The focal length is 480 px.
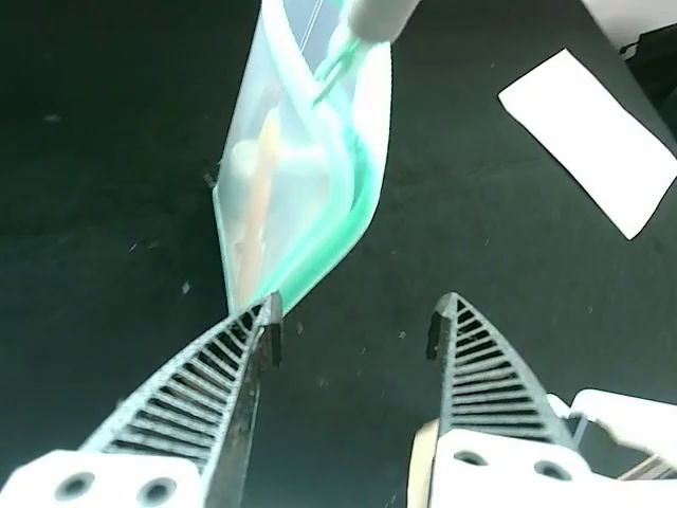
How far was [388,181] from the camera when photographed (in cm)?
45.8

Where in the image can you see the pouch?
[302,175]

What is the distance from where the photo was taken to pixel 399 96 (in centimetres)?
52.4

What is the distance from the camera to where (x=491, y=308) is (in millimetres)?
357
